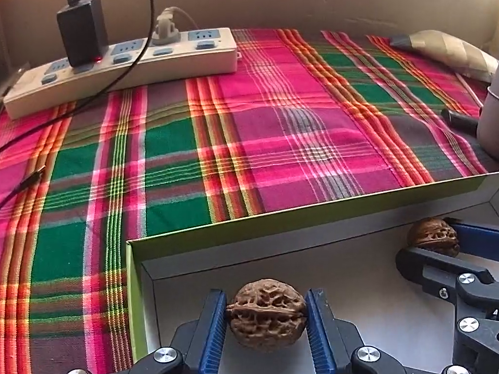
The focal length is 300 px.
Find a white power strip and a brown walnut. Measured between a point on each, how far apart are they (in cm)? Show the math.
White power strip: pixel (155, 67), depth ≈ 23.9 cm
Brown walnut: pixel (266, 311), depth ≈ 10.1 cm
Offset across the image ≈ 20.1 cm
Depth offset = 23.9 - 10.1 = 13.8 cm
Distance = √(offset across the image² + depth offset²) = √(20.1² + 13.8²) = 24.4 cm
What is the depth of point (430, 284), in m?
0.117
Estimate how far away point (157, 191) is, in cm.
17.1
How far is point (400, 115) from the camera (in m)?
0.237
